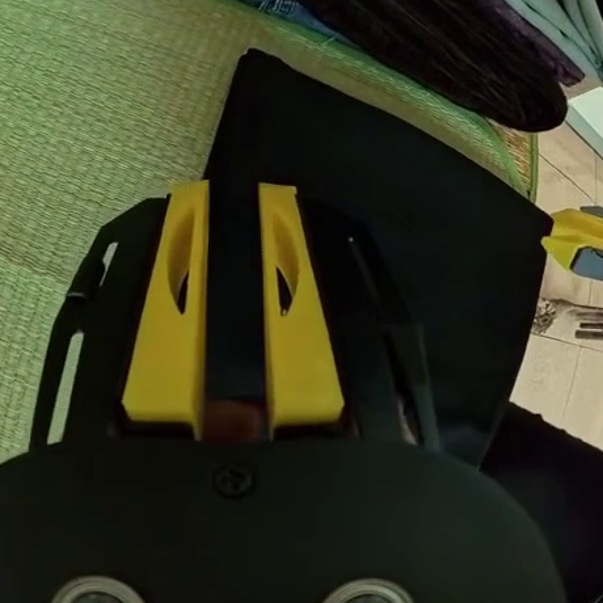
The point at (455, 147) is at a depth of 28.5 cm.
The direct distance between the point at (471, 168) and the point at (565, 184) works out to 166.2 cm.
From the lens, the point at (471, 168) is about 29.2 cm away.
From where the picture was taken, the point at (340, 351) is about 8.1 cm away.
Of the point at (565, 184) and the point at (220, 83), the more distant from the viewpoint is the point at (565, 184).
